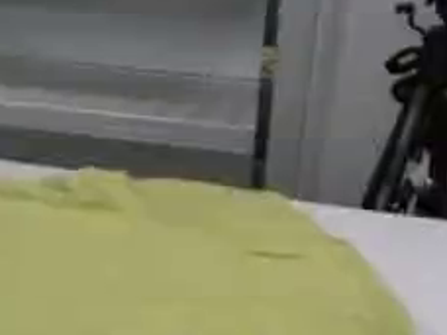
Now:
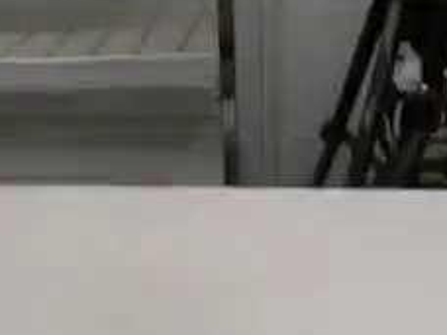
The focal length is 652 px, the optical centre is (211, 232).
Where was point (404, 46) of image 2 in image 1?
[422, 148]
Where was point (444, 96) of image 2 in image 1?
[446, 192]
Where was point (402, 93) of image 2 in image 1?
[415, 187]
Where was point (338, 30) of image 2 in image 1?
[374, 134]
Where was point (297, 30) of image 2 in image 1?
[338, 129]
